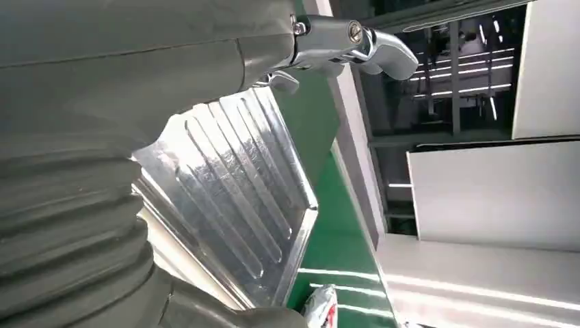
camera range to the spot at (x=150, y=199)	21.8 cm
camera range to the spot at (x=234, y=302)	28.9 cm
camera range to the spot at (x=169, y=265)	23.0 cm
true distance the spot at (x=150, y=199) to the spot at (x=169, y=265)	5.6 cm
